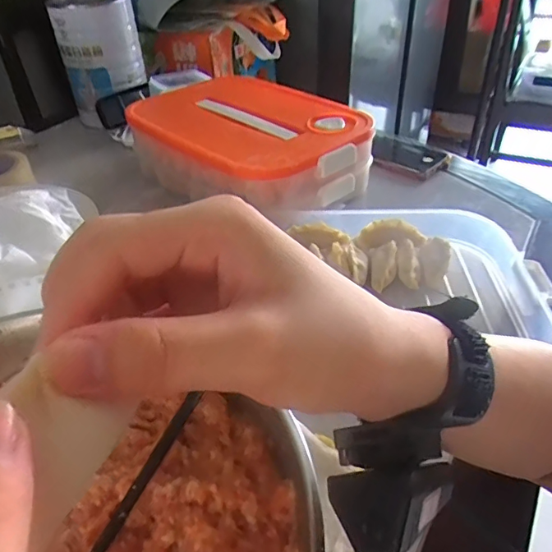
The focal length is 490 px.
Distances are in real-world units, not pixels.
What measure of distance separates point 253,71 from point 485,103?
1202 millimetres

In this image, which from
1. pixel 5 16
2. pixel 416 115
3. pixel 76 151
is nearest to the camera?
pixel 76 151

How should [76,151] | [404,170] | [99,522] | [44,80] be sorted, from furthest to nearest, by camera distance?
[44,80] > [76,151] > [404,170] > [99,522]

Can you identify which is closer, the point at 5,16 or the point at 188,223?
the point at 188,223

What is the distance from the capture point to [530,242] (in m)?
0.530

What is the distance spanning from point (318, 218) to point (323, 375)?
38.6 cm

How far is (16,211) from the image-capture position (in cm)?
40.3

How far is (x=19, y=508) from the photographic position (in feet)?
0.318

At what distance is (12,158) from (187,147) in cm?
26.3

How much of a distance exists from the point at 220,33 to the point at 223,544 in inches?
34.21

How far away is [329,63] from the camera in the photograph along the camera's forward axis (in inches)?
44.86

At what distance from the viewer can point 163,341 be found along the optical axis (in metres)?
0.125

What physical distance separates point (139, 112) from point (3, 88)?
1.853 feet

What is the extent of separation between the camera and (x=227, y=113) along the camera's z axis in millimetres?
622

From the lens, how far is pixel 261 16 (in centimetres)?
93.4

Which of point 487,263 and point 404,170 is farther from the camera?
point 404,170

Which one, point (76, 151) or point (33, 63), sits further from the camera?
point (33, 63)

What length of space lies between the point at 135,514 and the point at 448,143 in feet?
8.066

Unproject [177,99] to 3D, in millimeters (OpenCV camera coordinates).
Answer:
(-134, -238, 661)

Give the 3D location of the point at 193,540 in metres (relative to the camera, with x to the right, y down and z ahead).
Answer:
(-0.041, 0.132, 0.243)

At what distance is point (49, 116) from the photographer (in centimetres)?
106.0

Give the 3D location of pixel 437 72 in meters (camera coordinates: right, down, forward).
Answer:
(0.566, -0.713, 1.712)

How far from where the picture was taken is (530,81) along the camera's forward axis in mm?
1782
